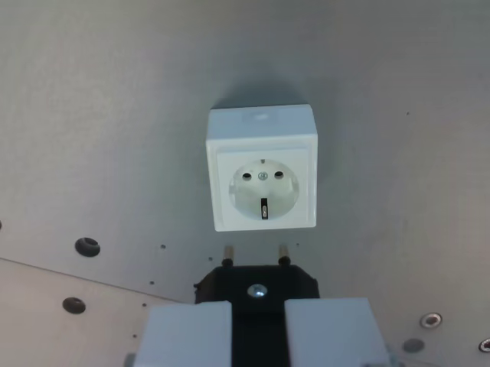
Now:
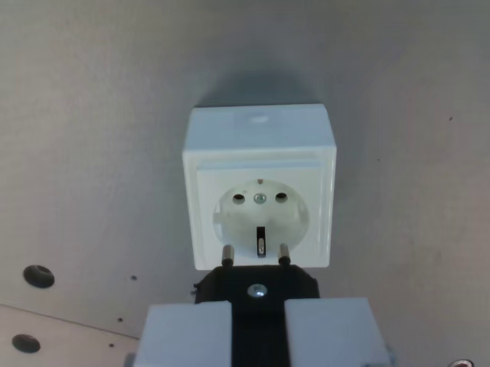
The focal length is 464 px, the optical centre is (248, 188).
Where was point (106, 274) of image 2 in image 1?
[141, 244]
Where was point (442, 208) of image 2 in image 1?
[405, 184]
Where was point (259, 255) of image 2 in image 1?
[263, 218]
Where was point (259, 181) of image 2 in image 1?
[262, 161]
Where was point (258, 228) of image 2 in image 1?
[262, 199]
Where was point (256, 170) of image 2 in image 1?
[260, 153]
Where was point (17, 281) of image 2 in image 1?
[69, 252]
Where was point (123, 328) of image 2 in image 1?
[155, 290]
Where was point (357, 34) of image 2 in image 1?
[333, 50]
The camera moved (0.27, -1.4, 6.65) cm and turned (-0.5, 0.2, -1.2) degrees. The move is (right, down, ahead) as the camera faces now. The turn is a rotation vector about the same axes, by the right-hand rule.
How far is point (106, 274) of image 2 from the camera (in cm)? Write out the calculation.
In image 1: (141, 244)
Lens distortion: small
Without the rotation = (141, 244) rotated by (0.5, -0.2, 1.2) degrees = (138, 238)
Parallax in y = 238 − 274 = -36 px
Pixels from centre = 238 − 188 = 50 px
Depth = (focal length × move down − pixels from centre × move ahead) ÷ parallax = (464 × (-1.4) − 50 × 6.65) ÷ (-36) = (-649.6 − 332.5) ÷ (-36) = -982.1 ÷ (-36) = 27.3 cm
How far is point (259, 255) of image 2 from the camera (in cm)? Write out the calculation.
In image 1: (263, 218)
Lens distortion: small
Without the rotation = (263, 218) rotated by (0.5, -0.2, 1.2) degrees = (261, 214)
Parallax in y = 214 − 255 = -41 px
Pixels from centre = 214 − 188 = 26 px
Depth = (focal length × move down − pixels from centre × move ahead) ÷ parallax = (464 × (-1.4) − 26 × 6.65) ÷ (-41) = (-649.6 − 172.9) ÷ (-41) = -822.5 ÷ (-41) = 20.1 cm
